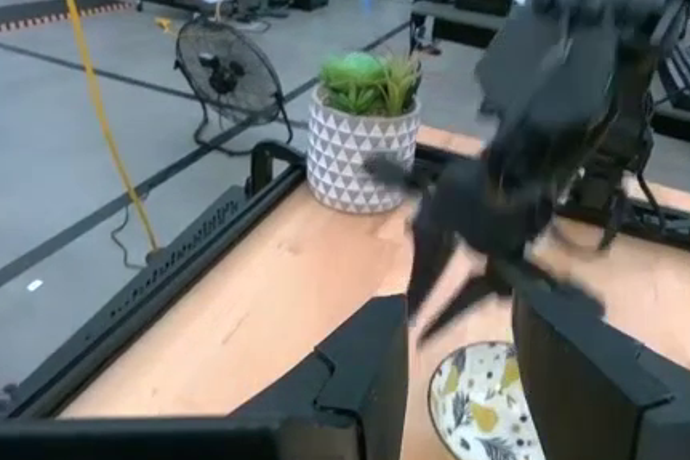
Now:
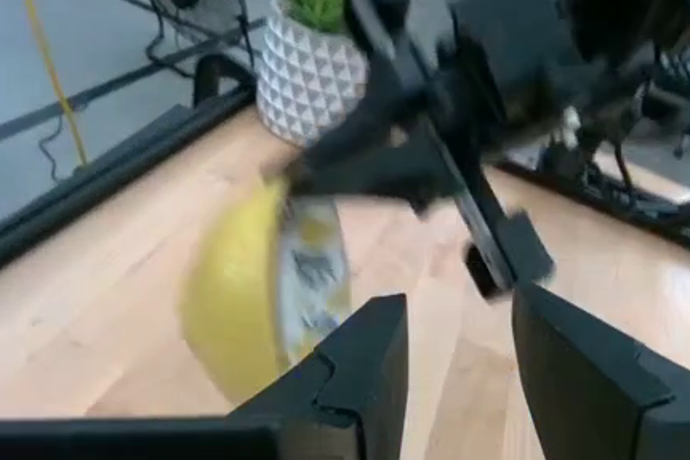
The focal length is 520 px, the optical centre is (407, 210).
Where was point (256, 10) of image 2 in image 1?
[289, 84]
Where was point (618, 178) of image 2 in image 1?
[645, 201]
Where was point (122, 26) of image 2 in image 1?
[171, 117]
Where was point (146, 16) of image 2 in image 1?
[191, 105]
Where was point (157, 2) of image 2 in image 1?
[200, 91]
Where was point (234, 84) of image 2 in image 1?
[285, 165]
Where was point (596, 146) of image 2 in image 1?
[620, 175]
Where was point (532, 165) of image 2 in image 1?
[562, 201]
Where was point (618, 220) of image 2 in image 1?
[650, 241]
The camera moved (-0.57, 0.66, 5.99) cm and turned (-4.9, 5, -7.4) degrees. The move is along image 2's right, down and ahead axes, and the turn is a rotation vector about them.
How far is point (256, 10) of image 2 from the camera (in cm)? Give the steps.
Match in image 1: (289, 84)
Lens distortion: small
With the camera's turn undone = (289, 84) rotated by (4.9, -5, 7.4) degrees = (258, 14)
Parallax in y = 14 - 10 = 4 px, too small to triangulate
Estimated depth: about 294.7 cm
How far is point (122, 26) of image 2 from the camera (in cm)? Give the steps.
Match in image 1: (171, 117)
Lens distortion: small
With the camera's turn undone = (171, 117) rotated by (4.9, -5, 7.4) degrees = (126, 30)
Parallax in x = 126 - 122 = 4 px, too small to triangulate
Estimated depth: about 244.6 cm
